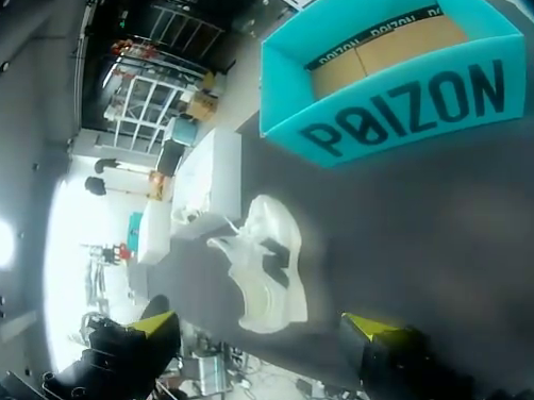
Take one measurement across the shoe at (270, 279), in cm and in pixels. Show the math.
Actual size ≈ 22.4 cm
Opposite edges: (246, 219), (288, 324)
Apparent size = sqrt((288 - 246)^2 + (324 - 219)^2) = 113 px
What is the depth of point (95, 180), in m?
3.539
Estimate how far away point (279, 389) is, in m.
1.414
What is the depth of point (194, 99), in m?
2.750
